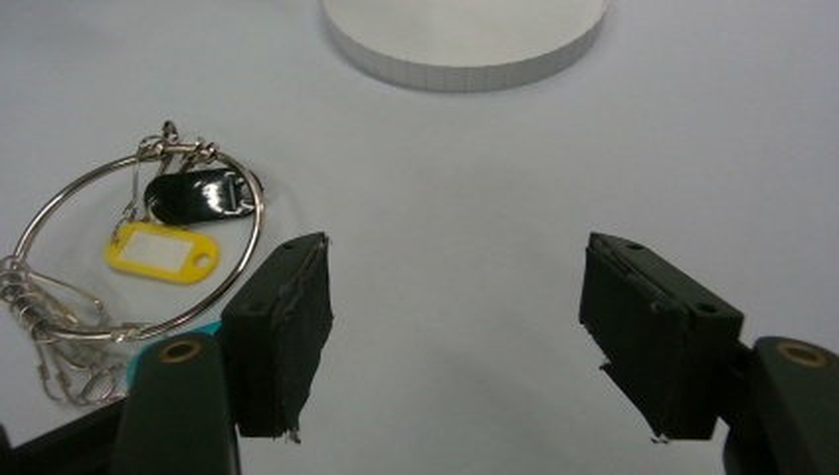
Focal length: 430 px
> Report the depth value at the yellow tag. Use a full sentence.
The yellow tag is at a depth of 18cm.
> What's the distance to the black fob from the camera position? Use a full sentence.
Along the camera's viewing axis, the black fob is 18cm out.
> how wide the yellow tag is? Use a full sentence.
A grasp on the yellow tag requires a jaw opening of about 2cm.
